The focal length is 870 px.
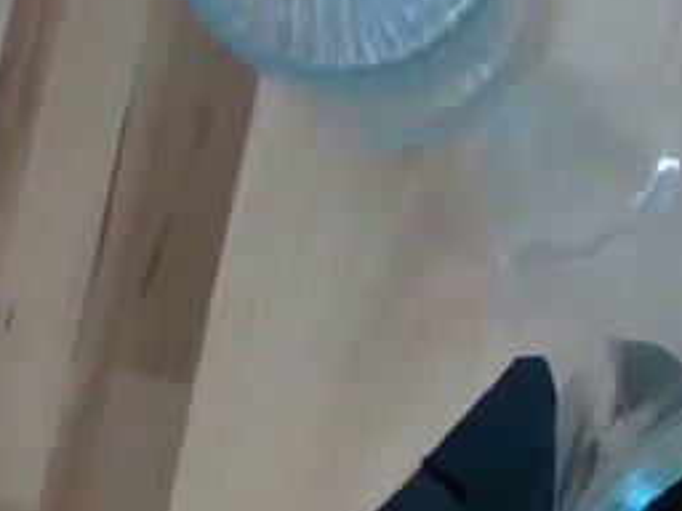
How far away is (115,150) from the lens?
28.9cm

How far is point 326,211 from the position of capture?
0.751 feet

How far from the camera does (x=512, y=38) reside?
217 millimetres

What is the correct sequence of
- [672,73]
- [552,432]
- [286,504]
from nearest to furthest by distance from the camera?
[552,432] < [672,73] < [286,504]

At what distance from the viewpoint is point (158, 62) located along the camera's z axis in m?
0.286

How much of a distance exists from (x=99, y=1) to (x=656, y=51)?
0.177 meters

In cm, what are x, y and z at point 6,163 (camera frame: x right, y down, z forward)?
(-10.3, -2.9, 29.7)

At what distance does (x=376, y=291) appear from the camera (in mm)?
226

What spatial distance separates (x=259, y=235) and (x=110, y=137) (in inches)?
3.26

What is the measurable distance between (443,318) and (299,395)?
0.042 m

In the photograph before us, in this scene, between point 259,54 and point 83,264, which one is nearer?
point 259,54

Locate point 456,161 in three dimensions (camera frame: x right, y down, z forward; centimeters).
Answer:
(3.0, -2.4, 22.2)

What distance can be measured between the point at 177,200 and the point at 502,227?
0.112 meters

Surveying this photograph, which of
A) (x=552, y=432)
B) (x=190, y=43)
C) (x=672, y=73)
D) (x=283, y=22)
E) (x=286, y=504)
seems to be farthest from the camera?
(x=190, y=43)

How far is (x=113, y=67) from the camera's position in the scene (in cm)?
28.9

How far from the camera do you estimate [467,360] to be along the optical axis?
0.221m

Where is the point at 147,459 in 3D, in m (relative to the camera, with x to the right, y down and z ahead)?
(-0.059, 0.064, 0.288)

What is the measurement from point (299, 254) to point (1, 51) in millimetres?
134

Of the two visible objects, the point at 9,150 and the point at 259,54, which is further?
the point at 9,150

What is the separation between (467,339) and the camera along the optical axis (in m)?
0.221

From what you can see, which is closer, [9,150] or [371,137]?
[371,137]

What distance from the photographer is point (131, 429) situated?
0.289 meters

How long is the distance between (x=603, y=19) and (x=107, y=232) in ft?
0.549
